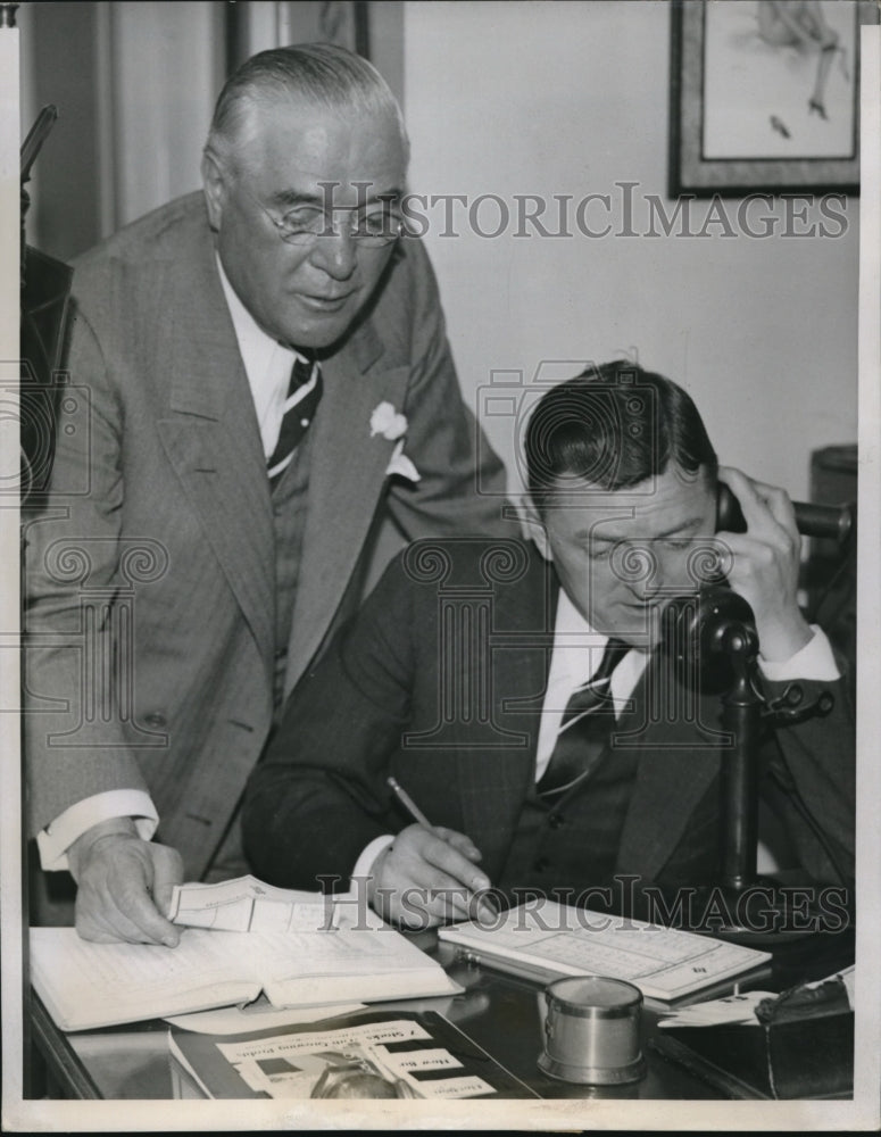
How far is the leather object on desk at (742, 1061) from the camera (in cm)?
231.0
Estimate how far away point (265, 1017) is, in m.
2.355
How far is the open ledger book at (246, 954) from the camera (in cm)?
239.8
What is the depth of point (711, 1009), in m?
2.308
